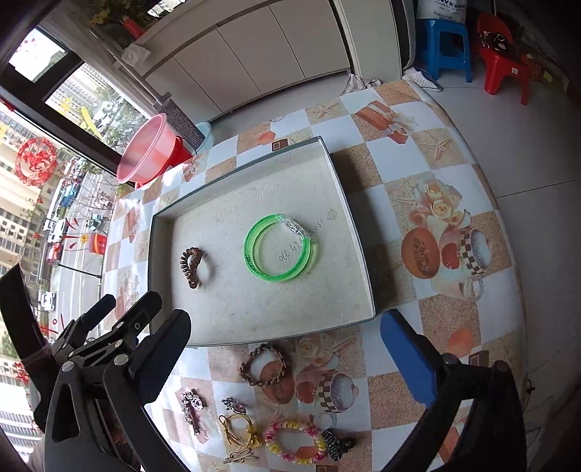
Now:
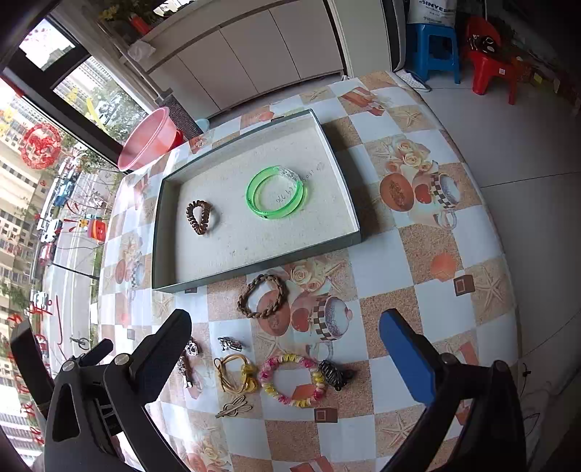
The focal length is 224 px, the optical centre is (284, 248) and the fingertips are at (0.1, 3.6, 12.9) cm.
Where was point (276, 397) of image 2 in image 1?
[280, 455]
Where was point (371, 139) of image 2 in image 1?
[393, 178]
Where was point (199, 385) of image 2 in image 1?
[206, 433]
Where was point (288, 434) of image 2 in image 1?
out of view
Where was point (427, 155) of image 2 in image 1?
[458, 203]
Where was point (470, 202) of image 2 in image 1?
[500, 265]
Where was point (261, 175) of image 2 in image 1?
[261, 224]
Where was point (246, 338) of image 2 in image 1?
[250, 401]
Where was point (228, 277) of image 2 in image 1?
[229, 343]
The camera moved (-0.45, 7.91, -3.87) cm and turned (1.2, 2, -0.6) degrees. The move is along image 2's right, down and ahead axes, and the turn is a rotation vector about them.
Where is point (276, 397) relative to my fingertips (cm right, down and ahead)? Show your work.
Same point in image 1: (280, 455)
Lens distortion: too large to triangulate
Depth ≈ 21.1 cm
Right of the camera ≈ -1.0 cm
Down from the camera ≈ 16.8 cm
From the fingertips = (right, down, depth) - fingertips = (-1.0, 16.8, 21.1) - (0.1, 3.6, 12.9) = (-1.1, 13.2, 8.2) cm
Would the fingertips close on that exact spot? no
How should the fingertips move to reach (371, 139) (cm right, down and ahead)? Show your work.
Same point in image 1: (393, 178)
Lens distortion: too large to triangulate
Depth ≈ 27.3 cm
Right of the camera ≈ 12.3 cm
Down from the camera ≈ -15.4 cm
From the fingertips = (right, down, depth) - fingertips = (12.3, -15.4, 27.3) - (0.1, 3.6, 12.9) = (12.2, -19.0, 14.4) cm
Would the fingertips close on that exact spot? no
